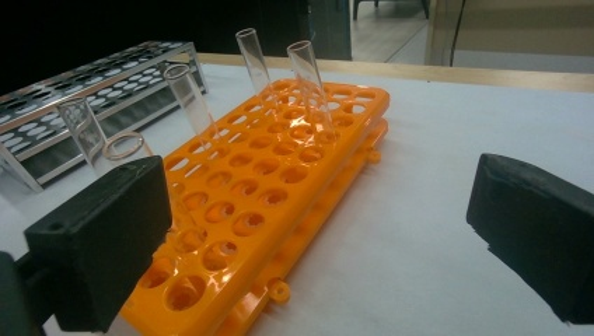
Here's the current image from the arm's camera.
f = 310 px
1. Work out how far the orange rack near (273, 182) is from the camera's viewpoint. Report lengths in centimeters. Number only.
18.9
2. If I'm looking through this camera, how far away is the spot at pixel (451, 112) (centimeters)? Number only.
31.1
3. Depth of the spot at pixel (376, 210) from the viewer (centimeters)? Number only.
22.5
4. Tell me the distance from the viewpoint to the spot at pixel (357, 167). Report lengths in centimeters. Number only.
23.8
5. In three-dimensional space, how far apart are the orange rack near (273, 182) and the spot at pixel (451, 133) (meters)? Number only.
0.190
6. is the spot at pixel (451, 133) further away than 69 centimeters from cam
No.
